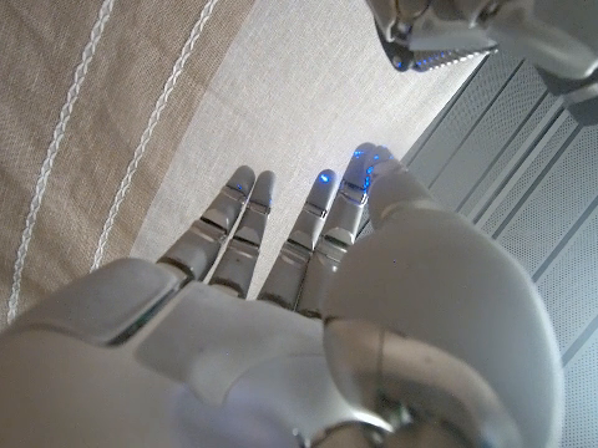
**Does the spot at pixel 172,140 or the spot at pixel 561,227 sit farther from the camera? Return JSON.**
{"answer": "spot at pixel 561,227"}

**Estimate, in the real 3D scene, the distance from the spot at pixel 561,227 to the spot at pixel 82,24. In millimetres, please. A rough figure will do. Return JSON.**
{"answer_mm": 1734}

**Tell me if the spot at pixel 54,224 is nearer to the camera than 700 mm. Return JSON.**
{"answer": true}

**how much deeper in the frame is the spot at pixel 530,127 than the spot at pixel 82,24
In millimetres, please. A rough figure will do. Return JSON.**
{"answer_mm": 926}

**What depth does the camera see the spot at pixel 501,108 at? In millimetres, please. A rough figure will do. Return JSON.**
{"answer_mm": 1358}

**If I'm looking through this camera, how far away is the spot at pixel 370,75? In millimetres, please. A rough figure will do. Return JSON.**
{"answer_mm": 610}

